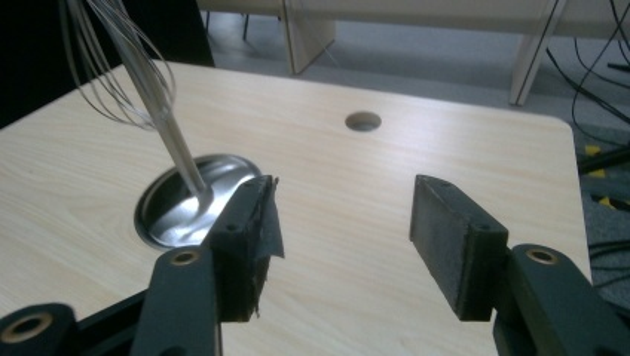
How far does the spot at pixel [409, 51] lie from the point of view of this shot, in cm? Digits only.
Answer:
190.9
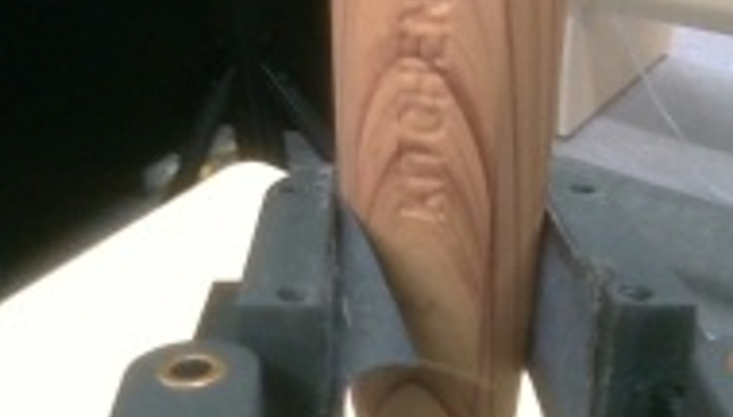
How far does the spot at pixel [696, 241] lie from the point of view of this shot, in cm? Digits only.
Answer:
150.5
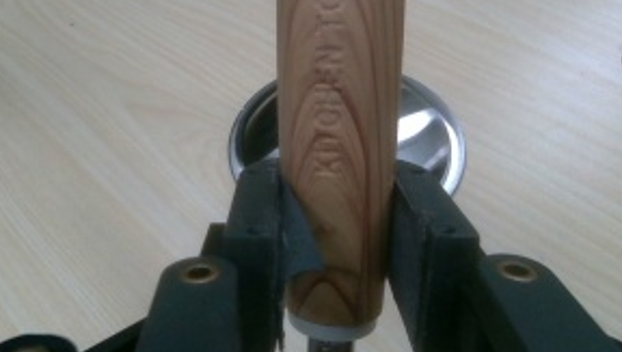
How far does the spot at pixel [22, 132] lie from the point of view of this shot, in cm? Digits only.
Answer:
31.5
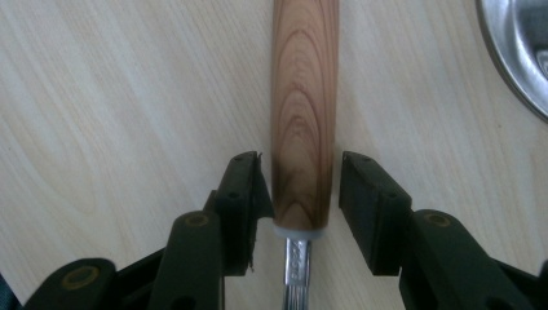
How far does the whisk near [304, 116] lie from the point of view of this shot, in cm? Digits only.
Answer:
9.9
